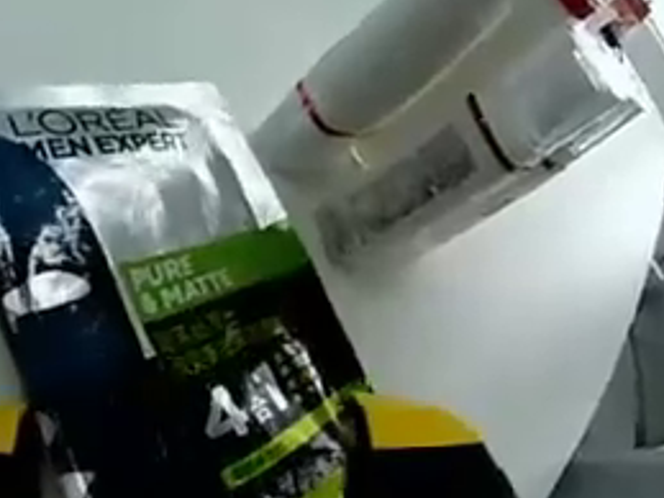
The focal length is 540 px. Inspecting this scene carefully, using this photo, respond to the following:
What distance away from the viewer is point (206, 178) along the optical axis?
181 millimetres

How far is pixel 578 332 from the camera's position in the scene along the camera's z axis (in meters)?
0.35

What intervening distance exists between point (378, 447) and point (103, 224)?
10.4cm

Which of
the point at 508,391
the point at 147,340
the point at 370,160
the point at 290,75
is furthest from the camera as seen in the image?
the point at 508,391

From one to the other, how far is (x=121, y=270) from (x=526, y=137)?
0.414 feet

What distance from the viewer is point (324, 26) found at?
28.4 centimetres

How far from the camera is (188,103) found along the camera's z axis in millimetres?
188

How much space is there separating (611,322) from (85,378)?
413 mm

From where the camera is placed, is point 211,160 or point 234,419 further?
point 211,160

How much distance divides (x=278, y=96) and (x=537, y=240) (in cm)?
21.7

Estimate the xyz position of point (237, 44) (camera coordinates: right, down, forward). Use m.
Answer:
(-0.041, -0.091, 0.227)

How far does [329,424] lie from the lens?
7.05 inches

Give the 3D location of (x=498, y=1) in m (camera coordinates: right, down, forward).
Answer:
(0.053, -0.069, 0.144)

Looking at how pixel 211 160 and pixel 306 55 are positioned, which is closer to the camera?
pixel 211 160

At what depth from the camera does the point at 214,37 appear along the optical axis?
8.65 inches

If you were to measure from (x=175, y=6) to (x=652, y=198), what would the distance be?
813 mm

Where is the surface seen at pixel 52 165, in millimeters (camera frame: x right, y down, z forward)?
(-82, -23, 143)

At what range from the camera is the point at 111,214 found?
151mm

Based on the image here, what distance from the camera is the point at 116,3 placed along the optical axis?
189 millimetres

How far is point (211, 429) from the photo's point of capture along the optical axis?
0.15m

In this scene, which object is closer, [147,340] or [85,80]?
[147,340]

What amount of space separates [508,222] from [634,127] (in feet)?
2.64

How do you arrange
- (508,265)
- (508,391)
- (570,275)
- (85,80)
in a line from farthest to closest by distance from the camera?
1. (570,275)
2. (508,265)
3. (508,391)
4. (85,80)
